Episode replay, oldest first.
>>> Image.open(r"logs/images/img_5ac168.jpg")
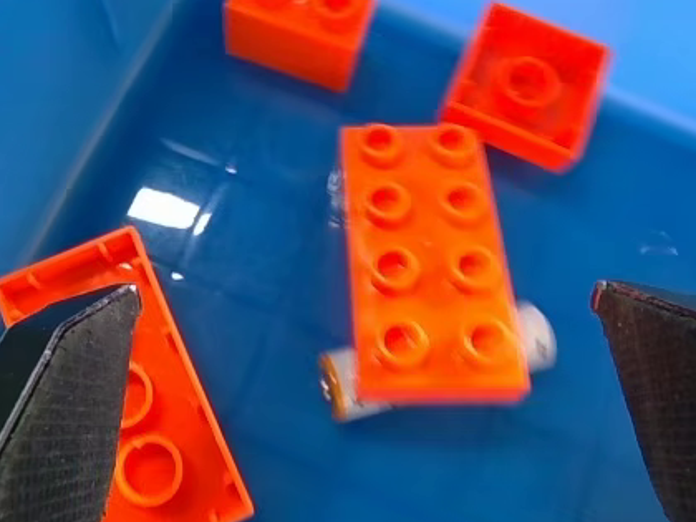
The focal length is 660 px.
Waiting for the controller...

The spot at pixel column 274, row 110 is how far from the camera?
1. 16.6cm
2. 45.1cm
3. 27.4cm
1. 16.6cm
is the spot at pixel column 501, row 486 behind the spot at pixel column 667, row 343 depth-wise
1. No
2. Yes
2. Yes
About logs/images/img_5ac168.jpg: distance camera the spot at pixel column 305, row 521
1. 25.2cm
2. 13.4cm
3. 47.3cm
2. 13.4cm
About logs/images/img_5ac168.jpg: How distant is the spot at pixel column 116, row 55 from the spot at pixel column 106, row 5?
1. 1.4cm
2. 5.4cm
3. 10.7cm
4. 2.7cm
1. 1.4cm
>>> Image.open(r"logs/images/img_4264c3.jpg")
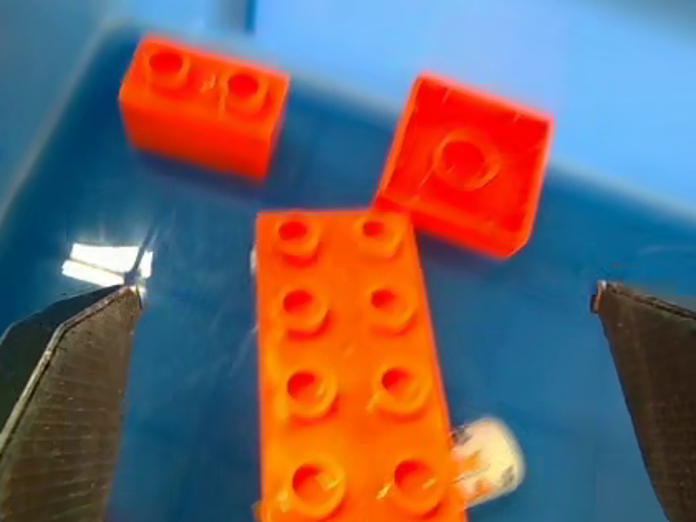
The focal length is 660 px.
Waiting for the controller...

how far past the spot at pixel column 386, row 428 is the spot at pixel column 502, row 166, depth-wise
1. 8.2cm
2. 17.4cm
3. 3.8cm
3. 3.8cm
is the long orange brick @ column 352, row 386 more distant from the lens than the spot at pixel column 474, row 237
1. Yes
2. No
2. No
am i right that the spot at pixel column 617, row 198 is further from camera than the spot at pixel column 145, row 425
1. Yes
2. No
1. Yes
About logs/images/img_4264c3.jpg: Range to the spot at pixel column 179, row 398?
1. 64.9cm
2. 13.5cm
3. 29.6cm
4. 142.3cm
2. 13.5cm
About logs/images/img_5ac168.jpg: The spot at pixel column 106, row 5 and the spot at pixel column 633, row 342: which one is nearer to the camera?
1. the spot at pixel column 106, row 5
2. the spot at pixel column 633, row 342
2. the spot at pixel column 633, row 342
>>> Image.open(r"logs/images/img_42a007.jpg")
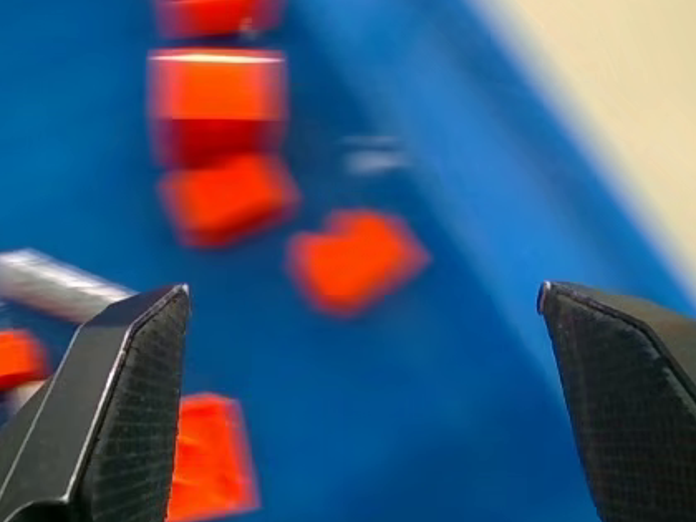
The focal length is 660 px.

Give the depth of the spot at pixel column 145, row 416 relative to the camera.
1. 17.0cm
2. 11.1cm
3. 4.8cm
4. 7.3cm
4. 7.3cm
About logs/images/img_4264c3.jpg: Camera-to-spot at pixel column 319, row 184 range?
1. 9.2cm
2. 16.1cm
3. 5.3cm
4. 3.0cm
2. 16.1cm
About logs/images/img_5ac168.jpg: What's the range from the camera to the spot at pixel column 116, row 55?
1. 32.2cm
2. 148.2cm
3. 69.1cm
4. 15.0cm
4. 15.0cm
